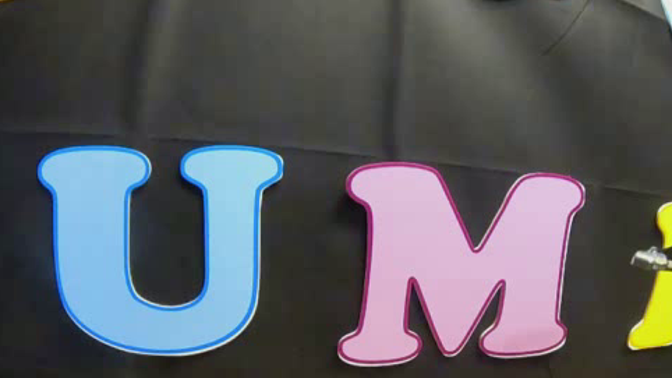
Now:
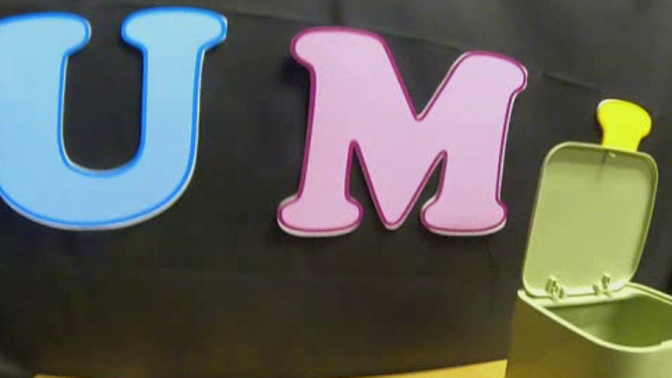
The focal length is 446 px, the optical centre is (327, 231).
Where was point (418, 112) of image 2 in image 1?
[476, 244]
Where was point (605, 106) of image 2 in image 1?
[665, 210]
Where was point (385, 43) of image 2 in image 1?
[440, 175]
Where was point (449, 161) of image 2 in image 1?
[507, 289]
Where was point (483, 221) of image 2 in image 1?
[542, 342]
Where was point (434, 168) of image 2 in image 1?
[492, 297]
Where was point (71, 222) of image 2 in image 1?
[142, 349]
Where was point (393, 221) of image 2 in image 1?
[452, 349]
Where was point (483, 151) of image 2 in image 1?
[541, 277]
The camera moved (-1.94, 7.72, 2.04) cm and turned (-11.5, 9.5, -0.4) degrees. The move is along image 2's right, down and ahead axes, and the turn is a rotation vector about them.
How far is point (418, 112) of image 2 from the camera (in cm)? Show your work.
In image 1: (476, 244)
Lens distortion: too large to triangulate
Depth ≈ 55.1 cm
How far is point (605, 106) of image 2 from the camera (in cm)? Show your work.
In image 1: (665, 210)
Lens distortion: too large to triangulate
Depth ≈ 61.1 cm
